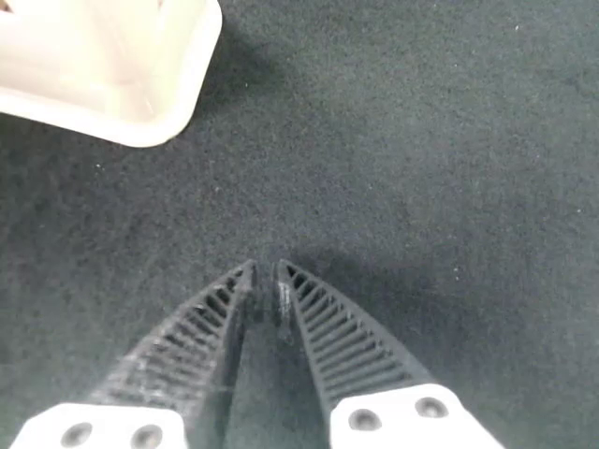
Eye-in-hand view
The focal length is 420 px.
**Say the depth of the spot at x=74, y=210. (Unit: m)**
It's about 0.14 m away.

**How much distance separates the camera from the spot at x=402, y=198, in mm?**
The depth is 146 mm.

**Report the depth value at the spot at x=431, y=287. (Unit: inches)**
Around 6 in.

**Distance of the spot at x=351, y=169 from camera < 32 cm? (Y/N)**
Y

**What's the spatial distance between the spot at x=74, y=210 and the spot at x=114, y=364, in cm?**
The distance is about 5 cm.

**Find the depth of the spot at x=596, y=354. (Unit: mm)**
The camera is 139 mm from the spot at x=596, y=354.

